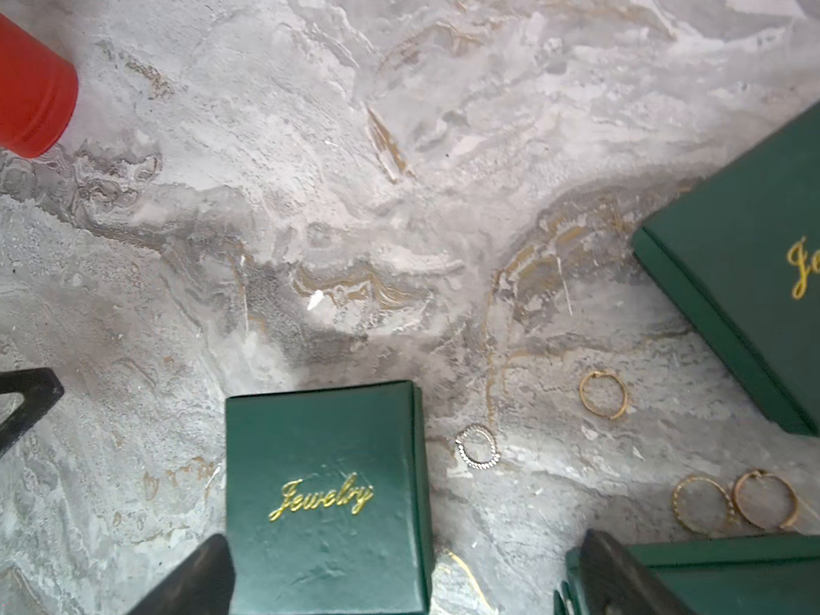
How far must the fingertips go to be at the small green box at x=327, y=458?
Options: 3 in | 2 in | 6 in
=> 3 in
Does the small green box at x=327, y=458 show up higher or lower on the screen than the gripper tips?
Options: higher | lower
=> higher
